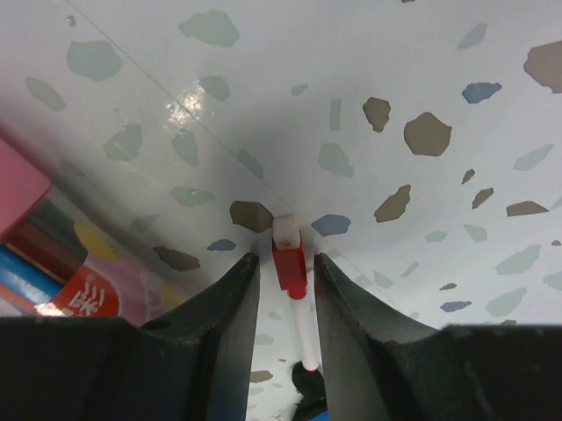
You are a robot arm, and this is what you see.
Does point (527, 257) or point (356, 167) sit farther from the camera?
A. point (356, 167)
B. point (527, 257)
B
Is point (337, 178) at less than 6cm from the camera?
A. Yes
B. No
B
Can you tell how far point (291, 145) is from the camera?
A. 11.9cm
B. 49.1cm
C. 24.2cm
A
